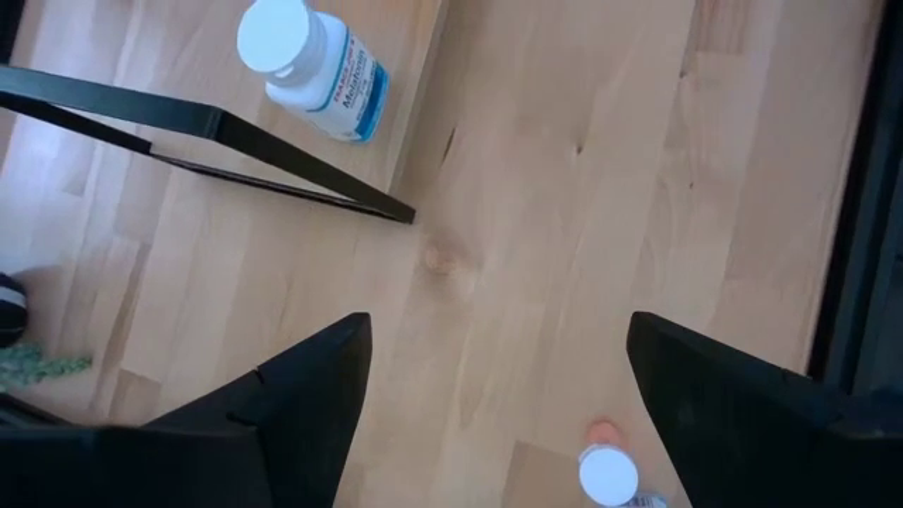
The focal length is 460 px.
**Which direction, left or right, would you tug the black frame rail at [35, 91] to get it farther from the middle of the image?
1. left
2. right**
1

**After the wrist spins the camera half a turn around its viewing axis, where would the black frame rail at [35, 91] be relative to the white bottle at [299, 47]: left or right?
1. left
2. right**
2

